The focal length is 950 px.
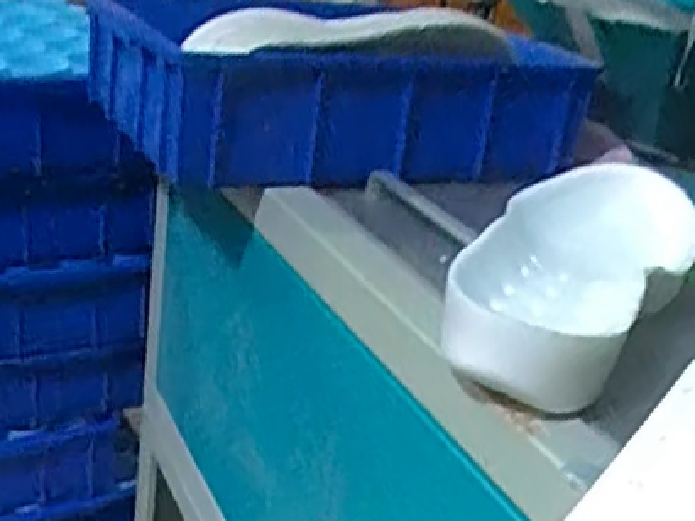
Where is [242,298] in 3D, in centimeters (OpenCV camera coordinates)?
(-9.4, 3.4, 84.7)

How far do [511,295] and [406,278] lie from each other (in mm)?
278

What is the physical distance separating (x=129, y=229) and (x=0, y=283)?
145 millimetres

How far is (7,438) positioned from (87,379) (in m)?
0.107

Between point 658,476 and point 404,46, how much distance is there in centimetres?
43.8

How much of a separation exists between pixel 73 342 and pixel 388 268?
1.376ft

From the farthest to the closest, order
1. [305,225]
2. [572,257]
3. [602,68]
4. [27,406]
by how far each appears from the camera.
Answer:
[27,406] → [602,68] → [305,225] → [572,257]

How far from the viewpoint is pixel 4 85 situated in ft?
2.889

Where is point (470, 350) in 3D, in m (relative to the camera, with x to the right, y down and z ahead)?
(0.061, 0.045, 0.477)

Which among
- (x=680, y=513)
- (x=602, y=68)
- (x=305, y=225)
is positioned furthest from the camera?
(x=602, y=68)

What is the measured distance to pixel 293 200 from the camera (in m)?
0.752

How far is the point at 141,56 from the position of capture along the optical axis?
745 mm

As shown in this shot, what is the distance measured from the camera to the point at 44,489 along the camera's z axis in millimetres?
1085

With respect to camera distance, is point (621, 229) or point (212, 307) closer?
point (621, 229)

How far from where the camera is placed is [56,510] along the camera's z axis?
1.111 meters

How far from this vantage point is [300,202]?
75.6cm

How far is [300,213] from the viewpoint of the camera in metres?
0.758

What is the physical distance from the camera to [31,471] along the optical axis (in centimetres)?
106.5

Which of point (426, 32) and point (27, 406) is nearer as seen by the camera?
point (426, 32)

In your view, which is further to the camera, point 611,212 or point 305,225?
point 305,225

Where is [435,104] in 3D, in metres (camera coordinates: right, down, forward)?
(0.071, -0.127, 0.776)

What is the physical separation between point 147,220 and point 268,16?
249 mm

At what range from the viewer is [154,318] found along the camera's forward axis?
3.394 ft
